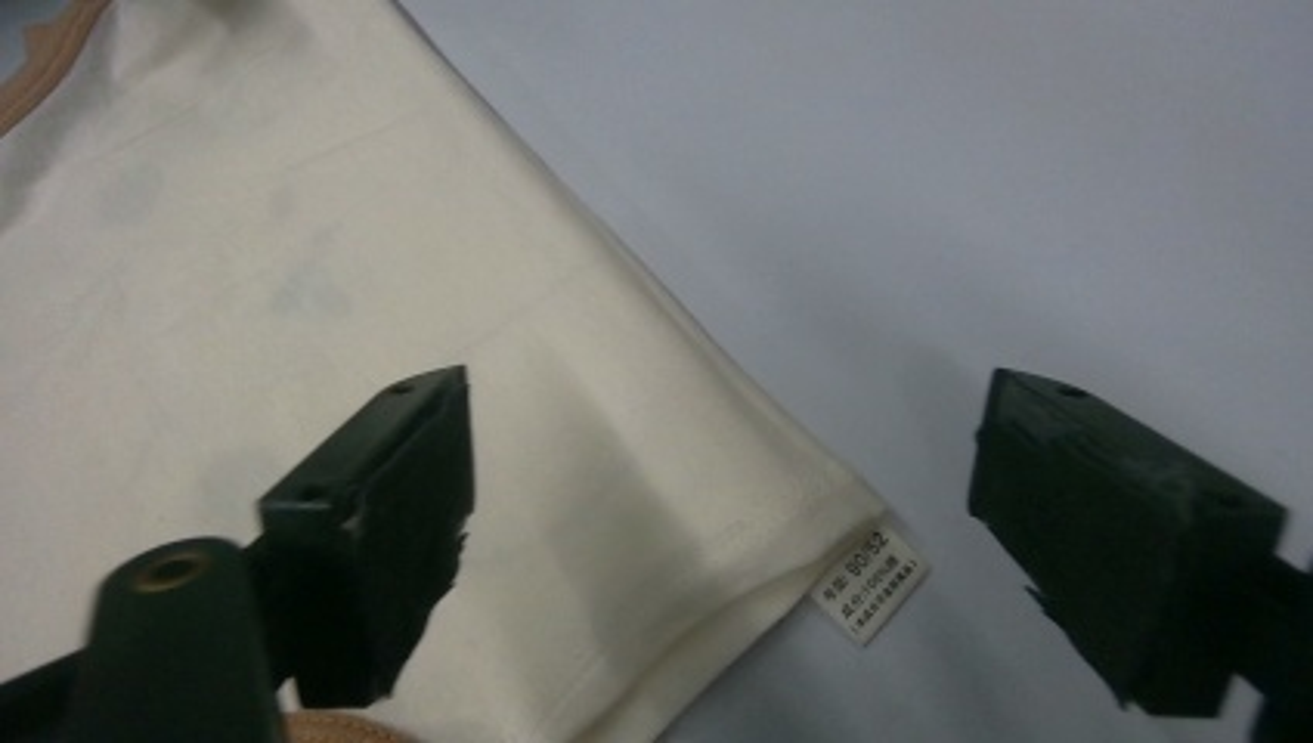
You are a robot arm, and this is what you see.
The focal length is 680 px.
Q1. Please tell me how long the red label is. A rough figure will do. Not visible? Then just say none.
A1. none

